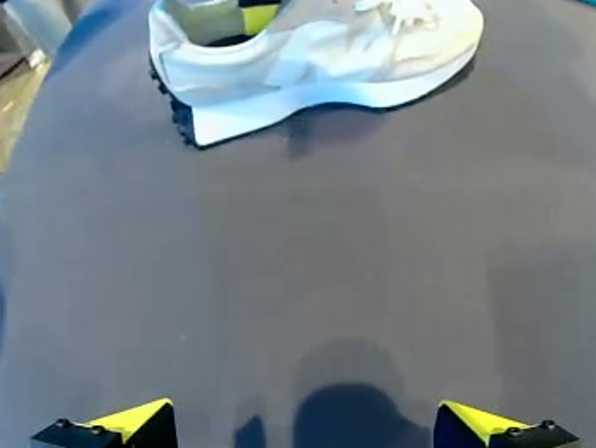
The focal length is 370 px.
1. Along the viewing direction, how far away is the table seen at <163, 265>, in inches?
10.3
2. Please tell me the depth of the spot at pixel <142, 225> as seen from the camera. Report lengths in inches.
11.0
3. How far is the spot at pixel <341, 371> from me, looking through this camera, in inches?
8.5
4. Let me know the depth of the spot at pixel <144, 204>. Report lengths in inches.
11.3
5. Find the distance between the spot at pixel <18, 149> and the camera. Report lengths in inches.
14.1
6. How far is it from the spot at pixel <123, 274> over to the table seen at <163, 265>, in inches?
1.5
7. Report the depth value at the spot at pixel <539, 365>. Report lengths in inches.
7.7
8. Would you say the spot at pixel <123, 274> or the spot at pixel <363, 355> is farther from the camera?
spot at pixel <123, 274>
